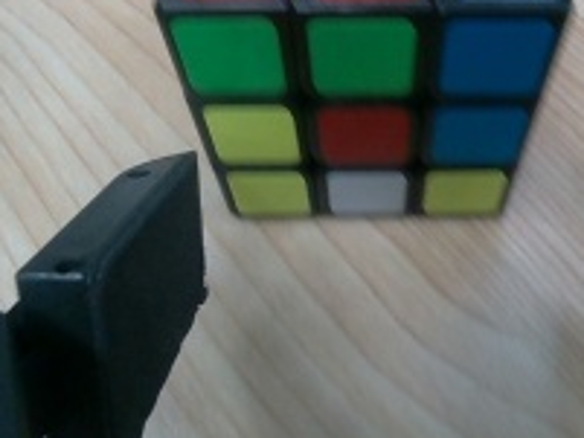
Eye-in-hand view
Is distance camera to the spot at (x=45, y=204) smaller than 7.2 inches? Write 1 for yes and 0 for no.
1

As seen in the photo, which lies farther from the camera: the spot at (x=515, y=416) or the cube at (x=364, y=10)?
The spot at (x=515, y=416)

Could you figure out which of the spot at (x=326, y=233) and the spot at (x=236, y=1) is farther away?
The spot at (x=326, y=233)

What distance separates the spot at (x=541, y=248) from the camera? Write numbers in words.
Five inches

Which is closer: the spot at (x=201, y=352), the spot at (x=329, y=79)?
The spot at (x=329, y=79)

